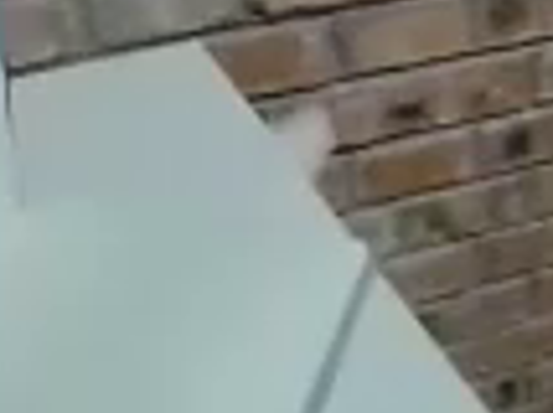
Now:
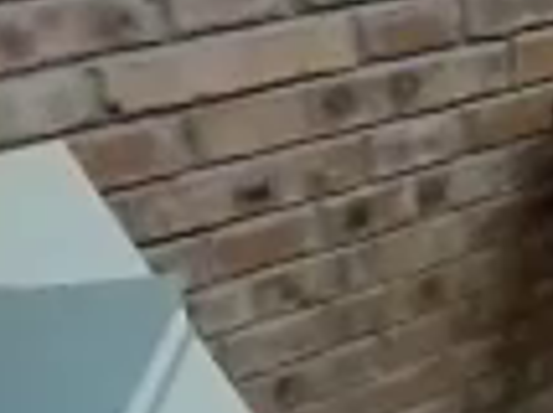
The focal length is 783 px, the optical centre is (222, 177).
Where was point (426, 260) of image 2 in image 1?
out of view
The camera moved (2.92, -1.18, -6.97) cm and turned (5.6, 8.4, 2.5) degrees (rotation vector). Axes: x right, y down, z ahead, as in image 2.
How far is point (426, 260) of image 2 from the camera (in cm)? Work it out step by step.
In image 1: out of view, so can't triangulate
Depth ~ 84.2 cm
